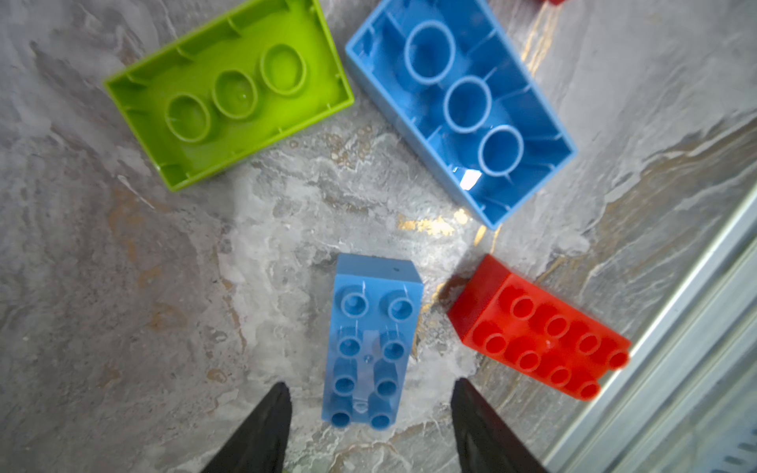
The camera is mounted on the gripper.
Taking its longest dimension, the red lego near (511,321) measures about 6.6 centimeters.
